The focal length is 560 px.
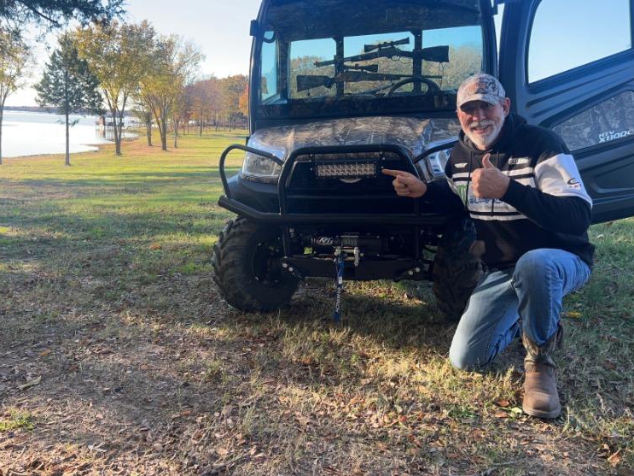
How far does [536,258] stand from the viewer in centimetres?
278

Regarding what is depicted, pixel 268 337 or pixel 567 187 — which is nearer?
pixel 567 187

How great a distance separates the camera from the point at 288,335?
3772 millimetres

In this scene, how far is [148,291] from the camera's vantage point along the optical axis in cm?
489

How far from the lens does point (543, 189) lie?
2784mm

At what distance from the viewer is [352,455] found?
2410 mm

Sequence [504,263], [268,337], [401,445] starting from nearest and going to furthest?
1. [401,445]
2. [504,263]
3. [268,337]

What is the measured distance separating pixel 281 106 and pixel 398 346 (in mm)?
2019

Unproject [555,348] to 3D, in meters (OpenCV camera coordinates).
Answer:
(1.21, 0.56, 2.88)

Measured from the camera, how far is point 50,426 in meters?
2.63

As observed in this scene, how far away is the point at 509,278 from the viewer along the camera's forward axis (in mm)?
3112

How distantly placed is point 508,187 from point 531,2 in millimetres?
1851

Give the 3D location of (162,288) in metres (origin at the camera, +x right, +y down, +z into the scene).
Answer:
(-1.38, 0.45, 5.00)

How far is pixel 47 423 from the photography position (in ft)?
8.74

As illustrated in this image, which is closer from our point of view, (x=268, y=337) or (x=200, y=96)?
(x=268, y=337)

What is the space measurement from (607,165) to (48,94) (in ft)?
120

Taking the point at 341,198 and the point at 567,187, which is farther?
the point at 341,198

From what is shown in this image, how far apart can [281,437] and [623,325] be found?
266 centimetres

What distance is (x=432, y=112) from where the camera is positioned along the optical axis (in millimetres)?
3963

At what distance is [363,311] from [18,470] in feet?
8.43

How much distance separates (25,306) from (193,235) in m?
3.22

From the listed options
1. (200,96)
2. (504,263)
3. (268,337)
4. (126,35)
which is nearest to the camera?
(504,263)

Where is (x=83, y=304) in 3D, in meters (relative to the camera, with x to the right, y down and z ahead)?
(-1.89, 0.54, 4.53)
